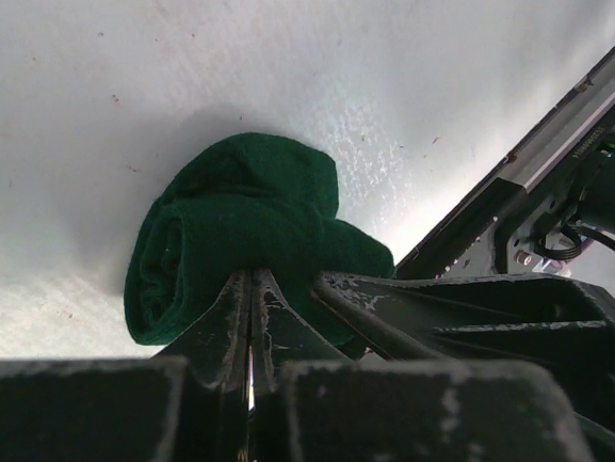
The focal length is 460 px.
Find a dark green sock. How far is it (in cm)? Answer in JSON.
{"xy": [249, 231], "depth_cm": 13.9}
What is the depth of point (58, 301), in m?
0.142
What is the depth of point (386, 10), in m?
0.168
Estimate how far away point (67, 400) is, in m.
0.032
